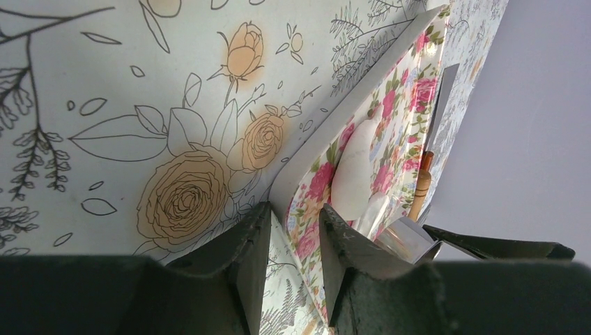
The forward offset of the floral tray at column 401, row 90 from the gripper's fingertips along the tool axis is one hundred twenty-one millimetres.
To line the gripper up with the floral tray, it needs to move eighty-five millimetres to the right.
